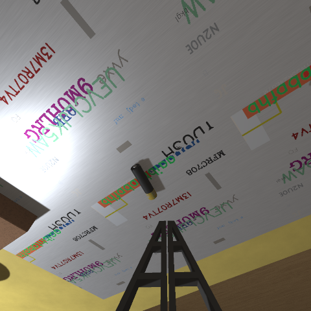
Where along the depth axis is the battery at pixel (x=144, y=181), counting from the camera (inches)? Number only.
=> 8.4
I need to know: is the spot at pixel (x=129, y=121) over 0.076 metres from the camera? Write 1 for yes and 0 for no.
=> 1
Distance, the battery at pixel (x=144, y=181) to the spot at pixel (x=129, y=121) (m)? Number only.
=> 0.064
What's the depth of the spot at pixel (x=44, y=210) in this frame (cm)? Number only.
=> 25.6
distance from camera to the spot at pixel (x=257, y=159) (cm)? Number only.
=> 20.3
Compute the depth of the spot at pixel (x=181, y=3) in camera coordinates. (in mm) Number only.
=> 139
